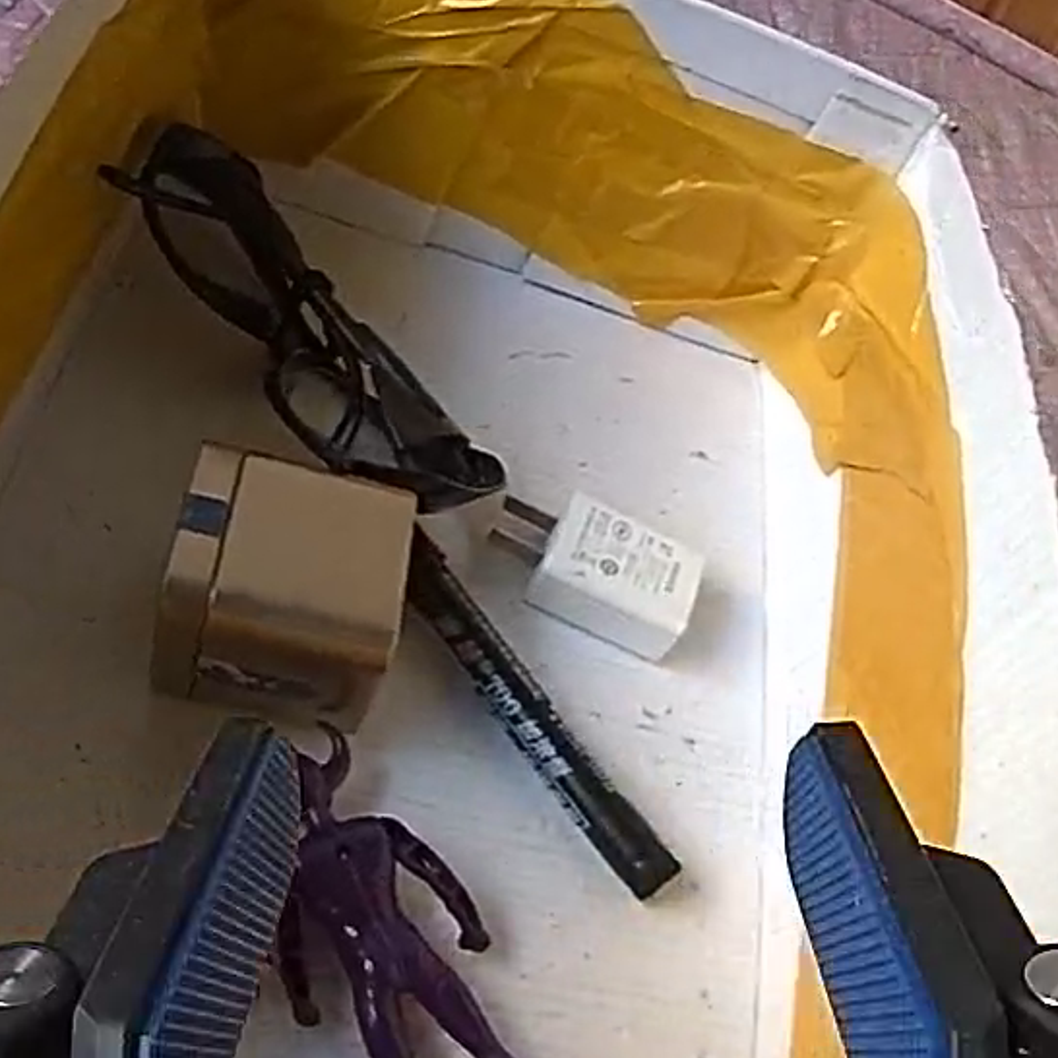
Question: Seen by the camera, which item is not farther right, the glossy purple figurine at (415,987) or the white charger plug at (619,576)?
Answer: The glossy purple figurine.

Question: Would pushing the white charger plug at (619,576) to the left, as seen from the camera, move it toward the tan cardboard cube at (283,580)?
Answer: Yes.

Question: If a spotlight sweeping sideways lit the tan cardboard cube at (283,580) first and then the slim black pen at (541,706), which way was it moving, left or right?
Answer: Right.

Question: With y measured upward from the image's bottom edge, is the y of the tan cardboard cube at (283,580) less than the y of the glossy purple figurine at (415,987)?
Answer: No.

